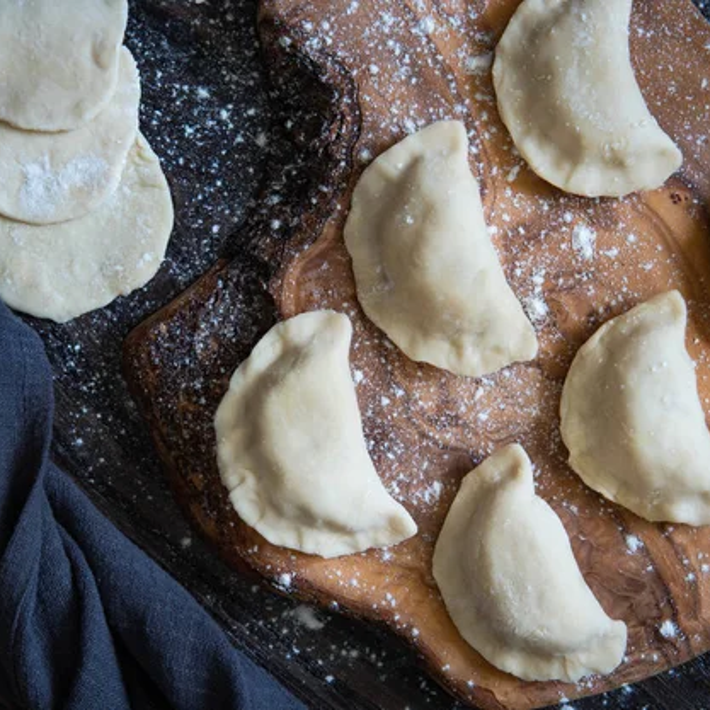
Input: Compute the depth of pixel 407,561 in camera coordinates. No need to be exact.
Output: 21in
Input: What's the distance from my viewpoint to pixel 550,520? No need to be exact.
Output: 21in
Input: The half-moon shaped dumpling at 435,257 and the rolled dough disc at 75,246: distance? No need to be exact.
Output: 5in
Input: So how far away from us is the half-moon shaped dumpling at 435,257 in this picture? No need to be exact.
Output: 20in
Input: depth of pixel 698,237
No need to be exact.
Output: 22in
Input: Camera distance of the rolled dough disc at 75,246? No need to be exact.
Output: 21in
